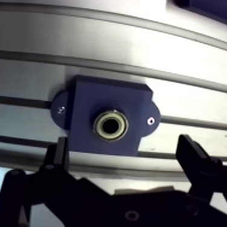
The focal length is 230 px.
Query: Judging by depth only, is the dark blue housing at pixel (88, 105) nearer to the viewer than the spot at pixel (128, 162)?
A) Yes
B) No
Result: A
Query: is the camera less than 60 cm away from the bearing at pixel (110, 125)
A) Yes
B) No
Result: A
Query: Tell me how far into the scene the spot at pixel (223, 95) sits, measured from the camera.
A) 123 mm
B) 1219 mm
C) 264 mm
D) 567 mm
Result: C
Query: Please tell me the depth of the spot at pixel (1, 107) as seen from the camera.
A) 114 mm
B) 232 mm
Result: B
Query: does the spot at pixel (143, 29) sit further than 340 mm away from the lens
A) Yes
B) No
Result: B
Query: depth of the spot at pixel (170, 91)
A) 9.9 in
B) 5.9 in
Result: A
